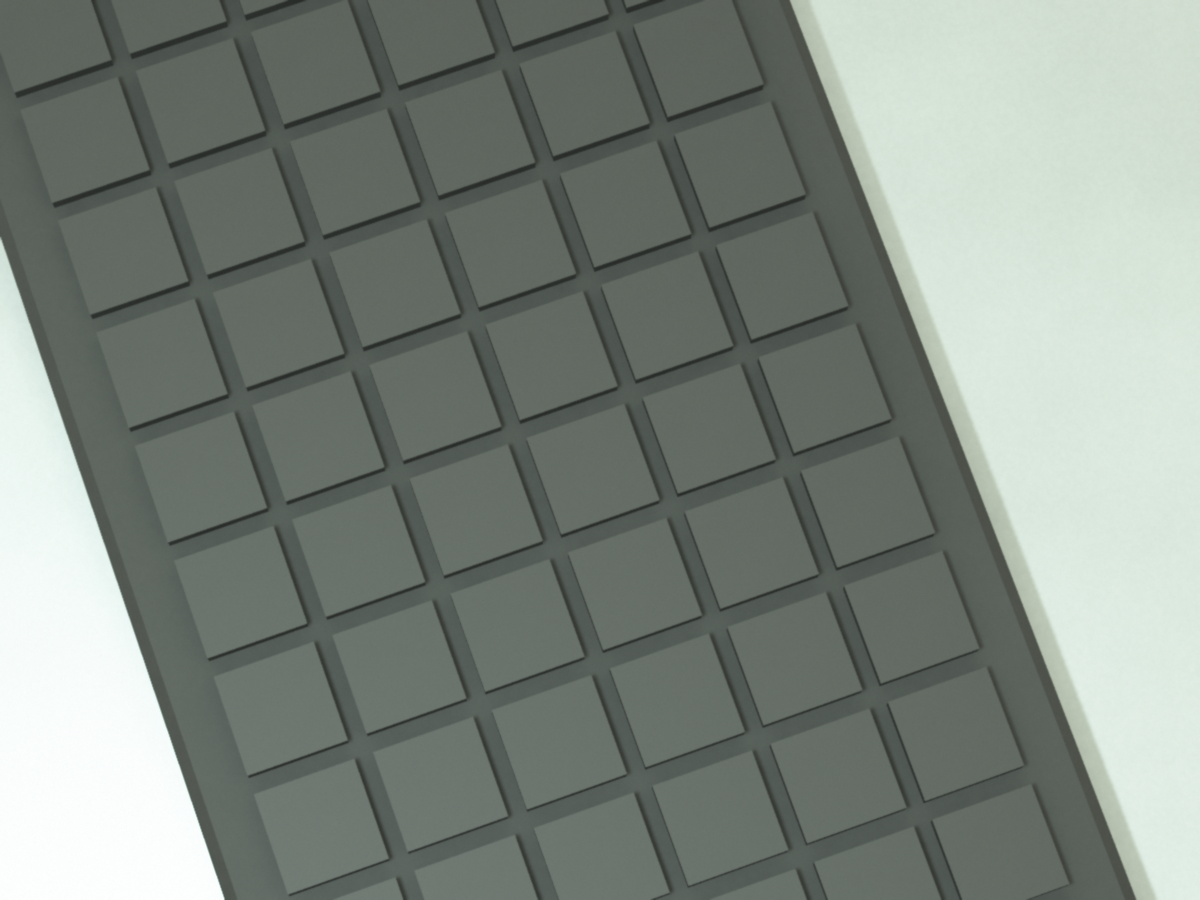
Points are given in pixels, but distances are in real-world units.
Q: Work out how far the spot at pixel (x=925, y=793) is from the spot at pixel (x=373, y=501). Reply in plain English.
A: The spot at pixel (x=925, y=793) and the spot at pixel (x=373, y=501) are 9.5 centimetres apart.
Q: Work out how far the spot at pixel (x=611, y=251) is from the spot at pixel (x=142, y=285). Reply in plain English.
A: The spot at pixel (x=611, y=251) and the spot at pixel (x=142, y=285) are 7.3 centimetres apart.
Q: Work out how far the spot at pixel (x=796, y=133) is from the spot at pixel (x=892, y=893). Reply in plain English.
A: The spot at pixel (x=796, y=133) and the spot at pixel (x=892, y=893) are 12.0 centimetres apart.
Q: Camera-to-spot at pixel (x=925, y=793) range? Reply in plain English.
A: The estimated depth of the spot at pixel (x=925, y=793) from the camera is 59.2 centimetres.
Q: Distance of the spot at pixel (x=408, y=57) from the lens? Reply in plain English.
A: The range from the camera to the spot at pixel (x=408, y=57) is 61.6 centimetres.
Q: Can you tell how far the spot at pixel (x=373, y=501) is from the camera? Reply in plain English.
A: Seen from the camera, the spot at pixel (x=373, y=501) lies at a depth of 60.1 centimetres.
Q: camera to the spot at pixel (x=796, y=133) distance pls
Reply in plain English.
A: The spot at pixel (x=796, y=133) sits 61.7 centimetres from the camera.
Q: How far into the scene is the spot at pixel (x=892, y=893), counting from the camera? Reply in plain English.
A: The spot at pixel (x=892, y=893) sits 58.9 centimetres from the camera.
